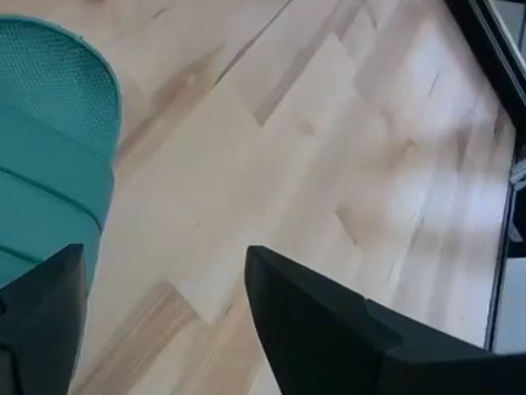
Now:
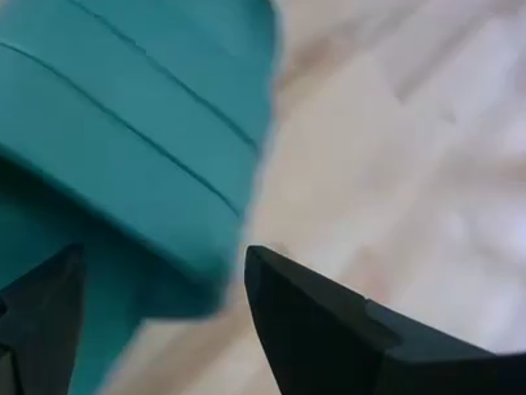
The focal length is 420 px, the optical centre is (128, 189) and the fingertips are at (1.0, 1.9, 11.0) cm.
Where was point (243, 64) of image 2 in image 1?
[82, 144]
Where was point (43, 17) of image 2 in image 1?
out of view
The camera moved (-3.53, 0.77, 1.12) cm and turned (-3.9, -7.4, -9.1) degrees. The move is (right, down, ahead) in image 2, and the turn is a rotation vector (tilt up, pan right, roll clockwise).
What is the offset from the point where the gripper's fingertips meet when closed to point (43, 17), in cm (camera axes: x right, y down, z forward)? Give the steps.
In image 1: out of view, so can't triangulate
Depth by eye ≈ 10.4 cm
Right of the camera = (x − centre x) × depth ÷ focal length = (43 − 128) × 10.4 ÷ 420 = -2.1 cm
Down from the camera = (y − centre y) × depth ÷ focal length = (17 − 189) × 10.4 ÷ 420 = -4.3 cm
From the fingertips = (right, down, depth) − fingertips = (-2.1, -4.3, 10.4) − (1.0, 1.9, 11.0) = (-3.1, -6.2, -0.6) cm
Would closing now pinch that exact spot? no
